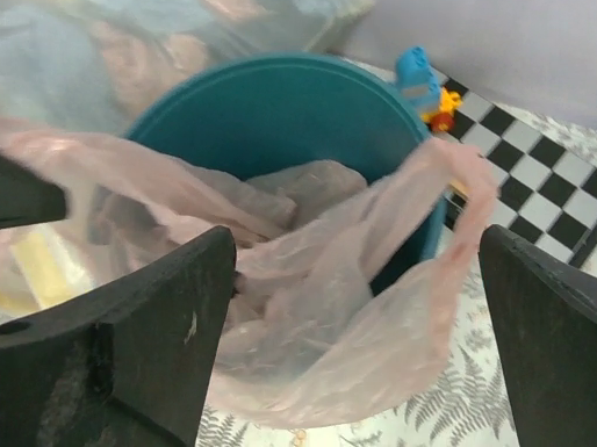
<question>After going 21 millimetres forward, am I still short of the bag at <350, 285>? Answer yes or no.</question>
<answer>yes</answer>
